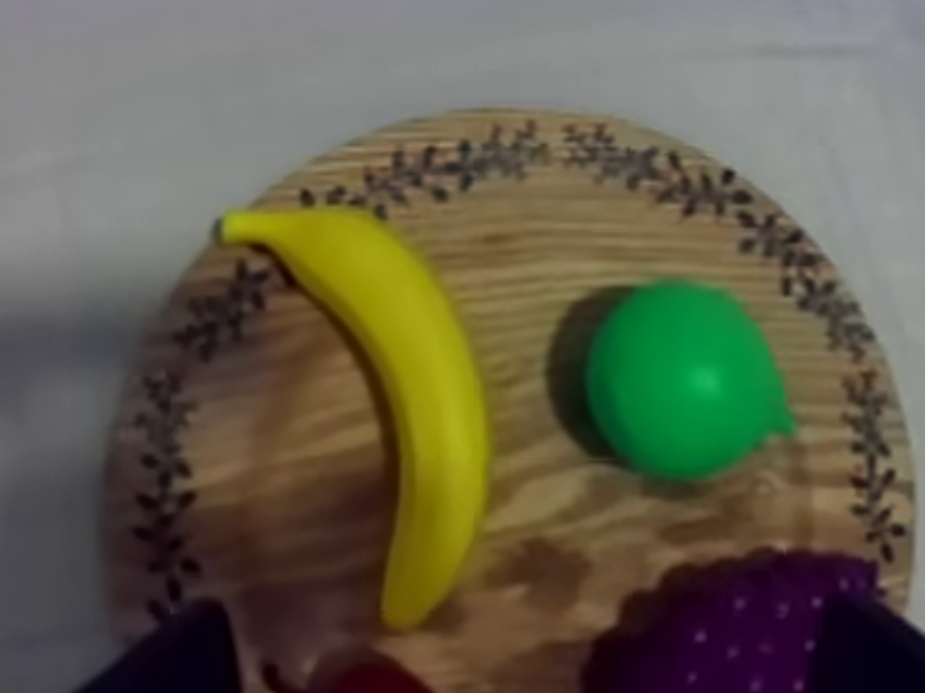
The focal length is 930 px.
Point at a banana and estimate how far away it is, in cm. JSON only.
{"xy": [355, 267], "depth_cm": 30.4}
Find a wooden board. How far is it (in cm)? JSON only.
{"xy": [557, 207], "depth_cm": 35.3}
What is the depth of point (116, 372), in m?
0.325
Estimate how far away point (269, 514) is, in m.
0.331
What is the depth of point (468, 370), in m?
0.311
